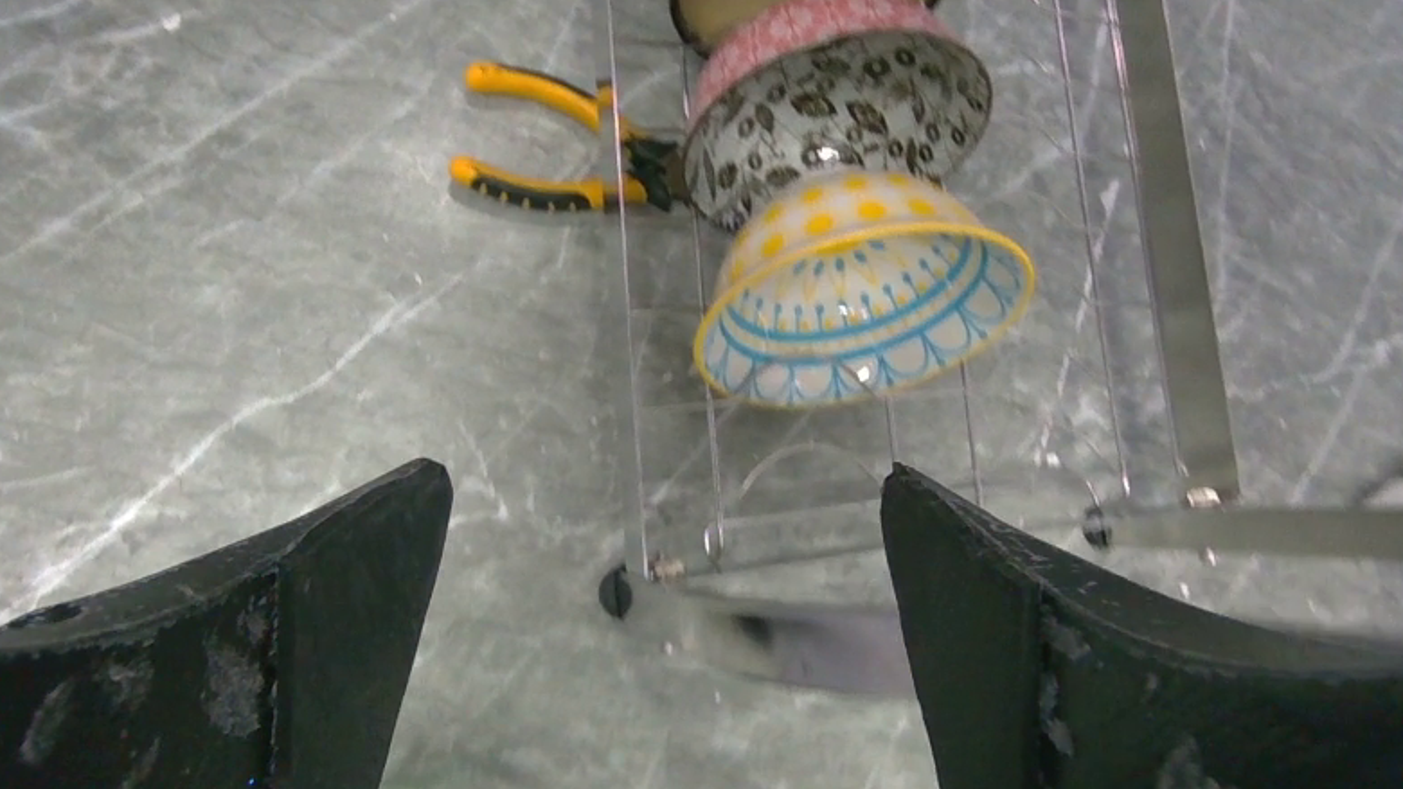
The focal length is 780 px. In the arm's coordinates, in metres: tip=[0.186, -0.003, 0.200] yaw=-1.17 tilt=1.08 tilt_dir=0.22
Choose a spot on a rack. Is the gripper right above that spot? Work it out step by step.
Rack: at (1074, 428)
Spot straight below the gripper: (530, 494)
Gap right in the image ≈ 0.290 m
Gap up in the image ≈ 0.041 m
Image right, in the arm's axes = (cos(yaw), sin(yaw)) = (cos(-1.17), sin(-1.17)) = (0.390, -0.921)
Image up, in the arm's axes = (-sin(yaw), cos(yaw)) = (0.921, 0.390)
Move = gap right · image right + gap up · image up = 0.290 · (0.390, -0.921) + 0.041 · (0.921, 0.390) = (0.151, -0.251) m
Target = tip + move = (0.186, -0.003) + (0.151, -0.251) = (0.337, -0.254) m
Distance to move = √(0.151² + (-0.251)²) = 0.293 m
Lined up (within 0.02 m)? 0.293 ≥ 0.02, so no
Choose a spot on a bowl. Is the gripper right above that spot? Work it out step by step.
Bowl: at (873, 288)
Spot straight below the gripper: (530, 494)
Gap right in the image ≈ 0.115 m
Gap up in the image ≈ 0.079 m
Image right, in the arm's axes = (cos(yaw), sin(yaw)) = (cos(-1.17), sin(-1.17)) = (0.390, -0.921)
Image up, in the arm's axes = (-sin(yaw), cos(yaw)) = (0.921, 0.390)
Move = gap right · image right + gap up · image up = 0.115 · (0.390, -0.921) + 0.079 · (0.921, 0.390) = (0.118, -0.075) m
Target = tip + move = (0.186, -0.003) + (0.118, -0.075) = (0.304, -0.078) m
Distance to move = √(0.118² + (-0.075)²) = 0.140 m
Lined up (within 0.02 m)? 0.140 ≥ 0.02, so no
